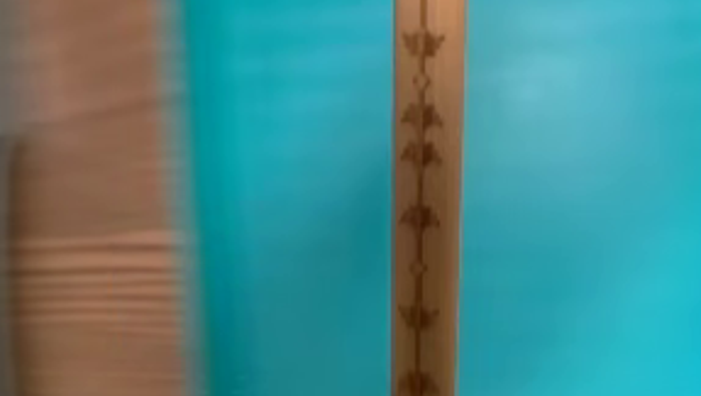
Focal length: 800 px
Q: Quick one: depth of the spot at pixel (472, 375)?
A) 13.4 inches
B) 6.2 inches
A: A)
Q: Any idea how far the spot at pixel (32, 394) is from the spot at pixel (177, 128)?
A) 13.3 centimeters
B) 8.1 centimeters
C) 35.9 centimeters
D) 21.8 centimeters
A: A)
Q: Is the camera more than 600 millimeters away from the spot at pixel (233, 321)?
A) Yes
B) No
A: B)
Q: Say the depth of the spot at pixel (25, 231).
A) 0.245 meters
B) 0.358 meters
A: B)
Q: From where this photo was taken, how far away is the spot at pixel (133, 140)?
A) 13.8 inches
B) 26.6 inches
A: A)
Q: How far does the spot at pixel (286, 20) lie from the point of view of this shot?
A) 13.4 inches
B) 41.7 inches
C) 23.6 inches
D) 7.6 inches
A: A)
